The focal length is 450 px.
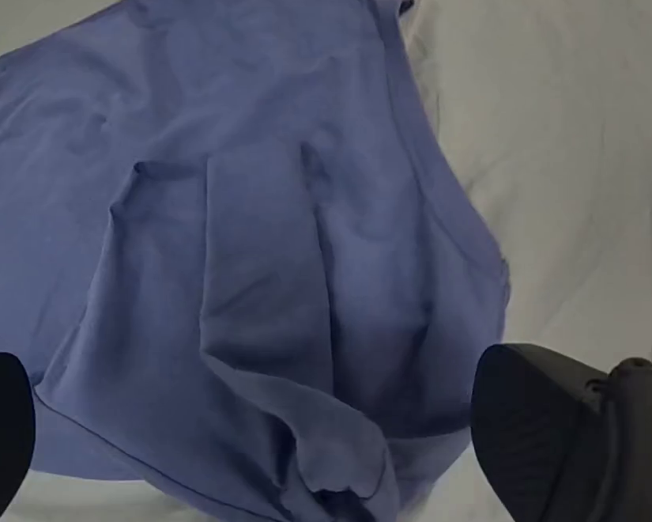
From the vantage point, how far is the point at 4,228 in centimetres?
27.7

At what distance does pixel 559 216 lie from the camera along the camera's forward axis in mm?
201

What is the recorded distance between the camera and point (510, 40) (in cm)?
25.1

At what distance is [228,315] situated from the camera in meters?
0.194

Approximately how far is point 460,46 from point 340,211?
140mm

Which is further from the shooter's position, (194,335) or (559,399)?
(194,335)

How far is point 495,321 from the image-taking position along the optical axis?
0.611ft

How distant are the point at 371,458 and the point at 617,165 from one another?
18.0 cm

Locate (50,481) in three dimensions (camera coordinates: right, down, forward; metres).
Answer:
(-0.133, 0.125, 0.192)

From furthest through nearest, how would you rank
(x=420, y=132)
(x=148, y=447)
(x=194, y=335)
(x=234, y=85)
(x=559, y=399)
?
(x=234, y=85)
(x=420, y=132)
(x=194, y=335)
(x=148, y=447)
(x=559, y=399)

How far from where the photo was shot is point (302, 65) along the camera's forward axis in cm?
27.5

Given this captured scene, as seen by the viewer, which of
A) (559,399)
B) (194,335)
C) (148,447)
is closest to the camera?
(559,399)

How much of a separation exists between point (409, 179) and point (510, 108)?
2.97 inches

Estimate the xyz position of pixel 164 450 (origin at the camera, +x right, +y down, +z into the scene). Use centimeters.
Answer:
(-6.3, 8.3, 17.4)

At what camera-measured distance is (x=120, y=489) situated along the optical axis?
7.33 inches

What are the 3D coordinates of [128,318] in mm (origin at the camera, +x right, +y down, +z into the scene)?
(-95, 32, 207)

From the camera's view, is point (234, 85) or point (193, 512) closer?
point (193, 512)

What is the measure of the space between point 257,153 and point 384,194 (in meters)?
0.075

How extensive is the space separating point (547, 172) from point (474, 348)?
9.7cm

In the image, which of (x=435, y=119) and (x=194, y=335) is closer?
(x=194, y=335)

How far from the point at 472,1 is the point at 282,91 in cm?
15.4

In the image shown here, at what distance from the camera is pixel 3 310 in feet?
0.789

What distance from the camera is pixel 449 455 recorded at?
17.1 centimetres
